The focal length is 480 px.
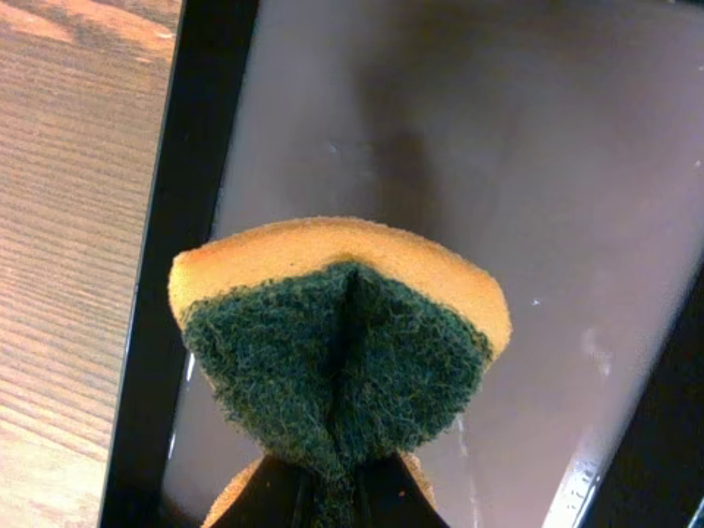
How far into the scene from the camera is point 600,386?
18.2cm

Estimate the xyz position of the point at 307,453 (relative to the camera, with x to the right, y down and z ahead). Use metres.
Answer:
(-0.007, 0.029, 0.073)

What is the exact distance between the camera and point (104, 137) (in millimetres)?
183

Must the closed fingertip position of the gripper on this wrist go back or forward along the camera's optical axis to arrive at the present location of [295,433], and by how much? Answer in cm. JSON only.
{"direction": "back", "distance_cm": 2.2}

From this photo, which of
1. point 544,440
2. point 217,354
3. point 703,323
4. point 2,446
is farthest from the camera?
point 2,446

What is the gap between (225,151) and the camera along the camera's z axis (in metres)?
0.174

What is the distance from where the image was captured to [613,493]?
181mm

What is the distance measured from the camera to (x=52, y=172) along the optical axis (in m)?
0.188

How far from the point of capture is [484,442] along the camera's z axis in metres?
0.191

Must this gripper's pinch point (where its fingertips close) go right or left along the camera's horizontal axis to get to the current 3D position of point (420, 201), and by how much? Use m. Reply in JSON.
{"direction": "right", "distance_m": 0.029}

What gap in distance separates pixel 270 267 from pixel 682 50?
0.159m

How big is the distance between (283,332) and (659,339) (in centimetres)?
15.9

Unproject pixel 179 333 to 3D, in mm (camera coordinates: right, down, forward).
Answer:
(-67, 27, 183)

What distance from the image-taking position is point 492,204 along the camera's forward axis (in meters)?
0.172

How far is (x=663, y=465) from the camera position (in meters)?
0.163

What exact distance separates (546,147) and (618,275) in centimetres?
5.3

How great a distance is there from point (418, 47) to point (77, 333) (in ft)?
0.594

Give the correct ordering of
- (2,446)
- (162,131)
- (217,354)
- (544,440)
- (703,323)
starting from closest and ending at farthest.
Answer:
(217,354), (162,131), (703,323), (544,440), (2,446)

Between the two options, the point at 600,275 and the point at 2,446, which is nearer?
the point at 600,275

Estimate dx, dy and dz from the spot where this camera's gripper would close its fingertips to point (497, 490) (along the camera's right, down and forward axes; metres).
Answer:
(0.064, 0.059, 0.100)

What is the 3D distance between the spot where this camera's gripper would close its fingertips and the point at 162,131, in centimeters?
9.9

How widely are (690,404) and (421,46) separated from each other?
149 mm

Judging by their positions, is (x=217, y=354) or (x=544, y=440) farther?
(x=544, y=440)

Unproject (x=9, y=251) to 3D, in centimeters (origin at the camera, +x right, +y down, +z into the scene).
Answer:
(-14.7, -0.5, 19.8)

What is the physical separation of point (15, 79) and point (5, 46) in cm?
1.3

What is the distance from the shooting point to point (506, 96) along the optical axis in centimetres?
16.4
